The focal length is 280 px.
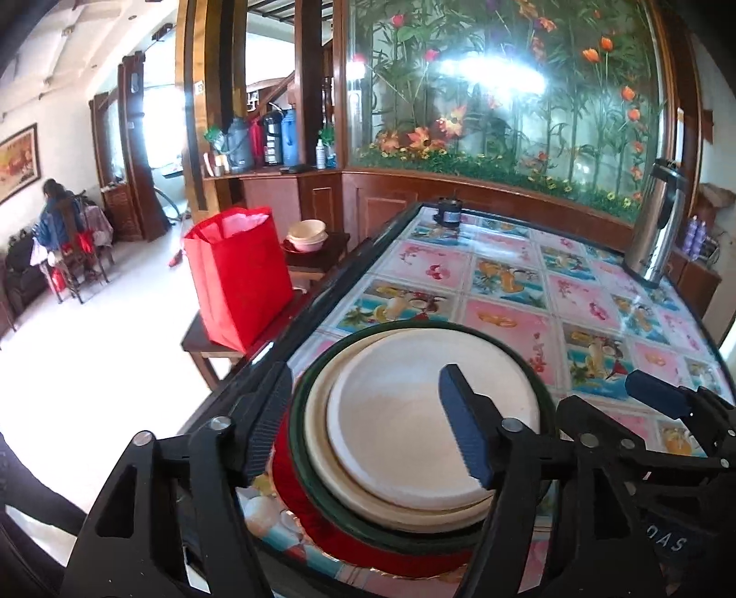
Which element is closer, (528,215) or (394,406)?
(394,406)

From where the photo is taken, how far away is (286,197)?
1.434 m

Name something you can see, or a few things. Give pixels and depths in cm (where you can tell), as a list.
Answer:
- red bag [239, 276]: 57.7 cm
- red plate [294, 501]
- dark green plate [317, 487]: 11.7 cm

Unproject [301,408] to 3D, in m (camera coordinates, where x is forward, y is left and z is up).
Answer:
(0.160, 0.038, -0.065)

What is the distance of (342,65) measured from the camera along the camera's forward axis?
1.057 metres

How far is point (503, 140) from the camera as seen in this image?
1057mm

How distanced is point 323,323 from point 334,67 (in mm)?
1422

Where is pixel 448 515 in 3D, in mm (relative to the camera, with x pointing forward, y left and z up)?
(102, -40, -102)

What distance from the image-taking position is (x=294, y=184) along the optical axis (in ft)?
4.497

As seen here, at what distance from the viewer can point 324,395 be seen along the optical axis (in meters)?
0.166

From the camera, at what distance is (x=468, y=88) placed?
974 millimetres

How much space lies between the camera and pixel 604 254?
0.532 meters

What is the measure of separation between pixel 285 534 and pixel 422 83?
153.1 centimetres

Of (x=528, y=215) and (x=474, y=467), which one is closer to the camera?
(x=474, y=467)

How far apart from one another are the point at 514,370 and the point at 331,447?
13.1cm

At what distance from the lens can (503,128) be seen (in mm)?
1025

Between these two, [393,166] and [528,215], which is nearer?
[528,215]

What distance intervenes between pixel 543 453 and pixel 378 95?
5.008 feet
